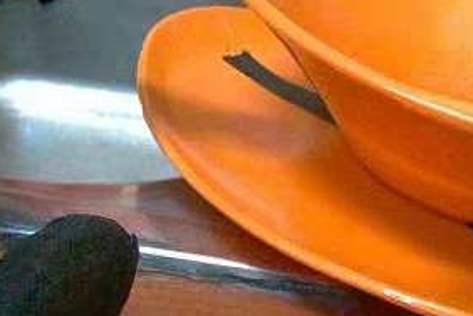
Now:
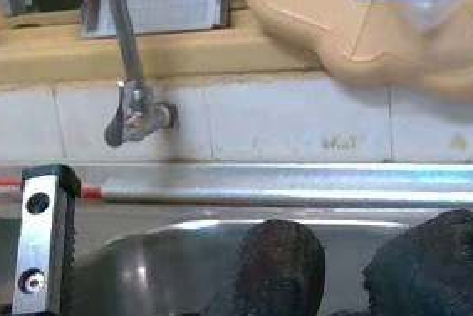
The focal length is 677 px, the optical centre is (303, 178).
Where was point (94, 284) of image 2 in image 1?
out of view
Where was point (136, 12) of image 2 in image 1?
out of view
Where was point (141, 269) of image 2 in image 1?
out of view
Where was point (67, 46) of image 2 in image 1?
out of view
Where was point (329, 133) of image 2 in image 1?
out of view
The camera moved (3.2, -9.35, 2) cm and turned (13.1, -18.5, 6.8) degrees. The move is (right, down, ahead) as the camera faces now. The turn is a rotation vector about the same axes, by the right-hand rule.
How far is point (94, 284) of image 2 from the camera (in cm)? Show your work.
Same point in image 1: out of view, so can't triangulate
Depth by eye ≈ 56.7 cm
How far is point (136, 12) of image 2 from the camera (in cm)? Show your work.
Same point in image 1: out of view, so can't triangulate
Depth by eye ≈ 71.6 cm
